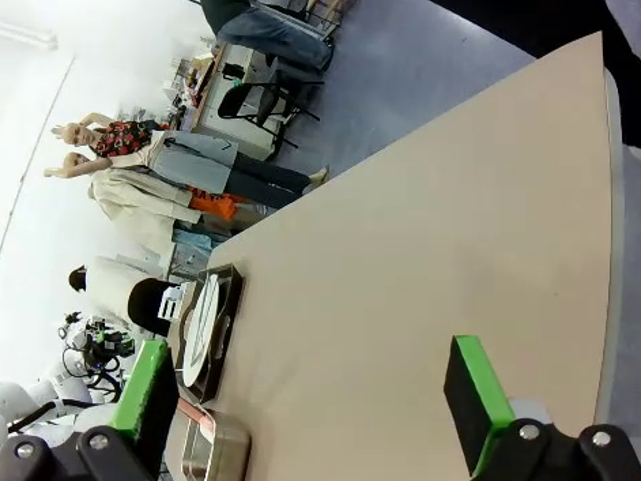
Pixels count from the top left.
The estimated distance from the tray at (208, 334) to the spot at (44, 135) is 482cm.
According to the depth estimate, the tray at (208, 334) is 95cm from the camera.
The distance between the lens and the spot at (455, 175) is 41cm.
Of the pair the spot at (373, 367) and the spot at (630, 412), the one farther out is the spot at (630, 412).
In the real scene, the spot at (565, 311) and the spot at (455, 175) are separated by 18cm, point to point.
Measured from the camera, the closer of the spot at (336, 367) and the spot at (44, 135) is the spot at (336, 367).
